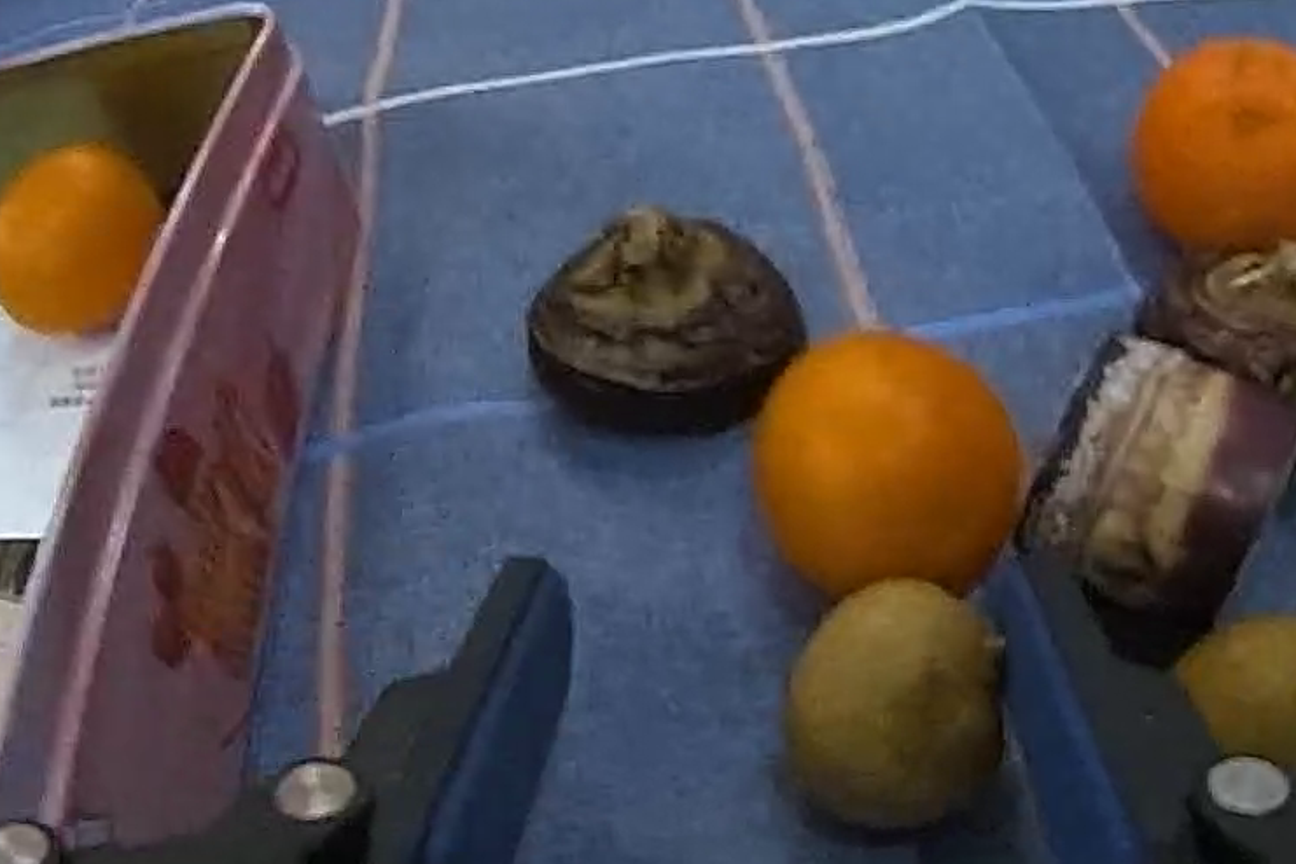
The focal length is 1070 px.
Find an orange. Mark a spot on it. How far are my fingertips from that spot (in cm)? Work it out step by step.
Where the fingertips would meet: pixel (777, 590), depth ≈ 13.1 cm
Orange: pixel (882, 446), depth ≈ 12.6 cm
Ahead = object depth − fingertip depth = 12.6 − 13.1 = -0.5 cm
Right of the fingertips ≈ 1.2 cm
Down from the fingertips ≈ -1.9 cm
Distance = √(ahead² + right² + down²) = √((-0.5)² + 1.2² + (-1.9)²) = 2.3 cm
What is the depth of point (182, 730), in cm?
11.2
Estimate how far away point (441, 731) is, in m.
0.082
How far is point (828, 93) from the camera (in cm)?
21.9
